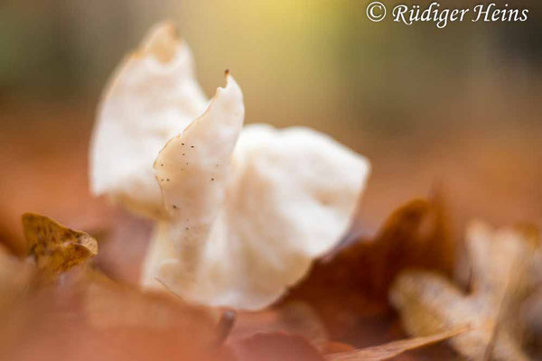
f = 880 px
**Give the depth of the dry brown leaf at pixel [375, 272] relative to the camera. Give it in m. A rough figure will do.**
0.15 meters.

